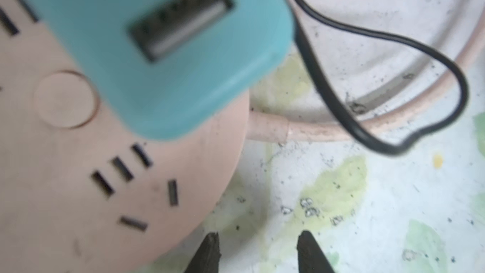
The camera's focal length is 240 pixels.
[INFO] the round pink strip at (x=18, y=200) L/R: left
